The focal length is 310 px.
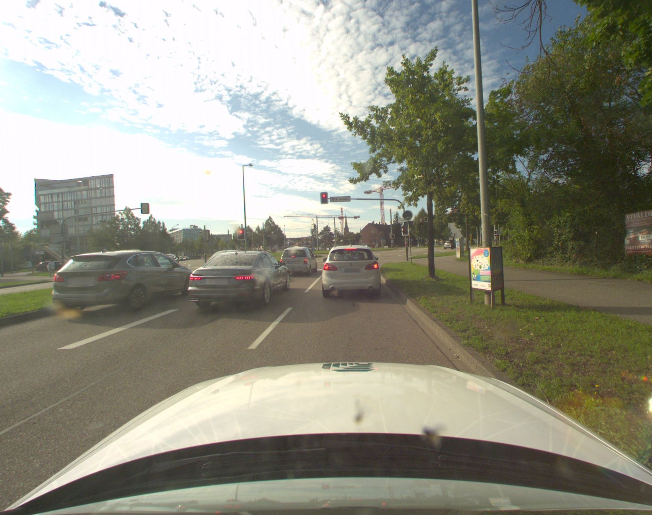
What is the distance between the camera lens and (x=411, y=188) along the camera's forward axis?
12145mm

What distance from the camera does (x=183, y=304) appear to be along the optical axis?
910cm

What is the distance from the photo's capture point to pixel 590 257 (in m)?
9.91

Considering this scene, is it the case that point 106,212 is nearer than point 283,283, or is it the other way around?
point 283,283

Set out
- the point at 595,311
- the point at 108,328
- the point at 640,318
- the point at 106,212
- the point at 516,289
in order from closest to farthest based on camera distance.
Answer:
the point at 640,318, the point at 595,311, the point at 108,328, the point at 516,289, the point at 106,212

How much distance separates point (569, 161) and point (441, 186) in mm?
4234

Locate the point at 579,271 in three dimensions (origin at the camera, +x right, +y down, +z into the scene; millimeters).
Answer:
(8387, 441, 9779)

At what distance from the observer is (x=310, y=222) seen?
42278 millimetres

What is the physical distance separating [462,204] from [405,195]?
841 inches

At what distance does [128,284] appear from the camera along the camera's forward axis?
26.3ft

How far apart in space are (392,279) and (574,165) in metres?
7.10

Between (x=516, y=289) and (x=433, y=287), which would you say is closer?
(x=516, y=289)

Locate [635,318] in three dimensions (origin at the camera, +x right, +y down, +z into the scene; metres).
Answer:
(4.89, 0.95, 4.66)

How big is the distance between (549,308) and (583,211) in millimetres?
6670

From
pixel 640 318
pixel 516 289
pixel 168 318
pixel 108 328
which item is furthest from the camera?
pixel 516 289

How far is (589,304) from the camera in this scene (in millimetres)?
5777

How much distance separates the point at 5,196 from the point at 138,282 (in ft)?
233

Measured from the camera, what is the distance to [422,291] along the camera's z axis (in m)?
8.51

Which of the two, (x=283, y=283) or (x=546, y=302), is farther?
(x=283, y=283)

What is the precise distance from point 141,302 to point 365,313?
233 inches

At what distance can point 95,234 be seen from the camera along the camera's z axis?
65.7 meters

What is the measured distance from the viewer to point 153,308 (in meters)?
8.60

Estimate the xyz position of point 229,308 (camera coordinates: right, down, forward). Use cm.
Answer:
(-228, 120, 763)
